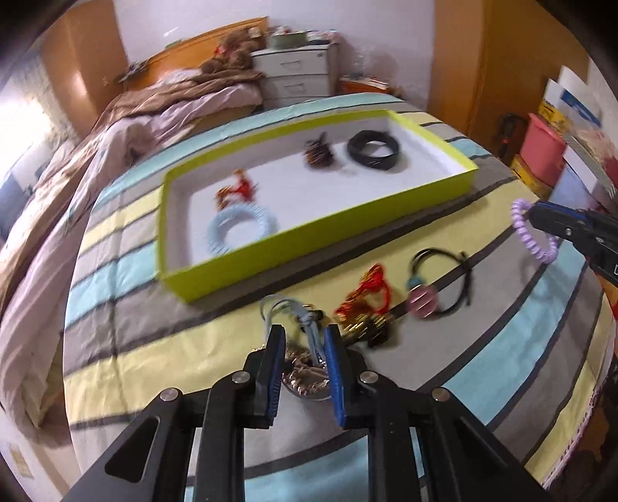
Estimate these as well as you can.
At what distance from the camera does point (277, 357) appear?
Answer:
Approx. 8.8 cm.
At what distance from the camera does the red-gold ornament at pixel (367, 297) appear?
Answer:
Approx. 14.2 cm.
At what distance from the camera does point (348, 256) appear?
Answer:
Approx. 16.5 cm.
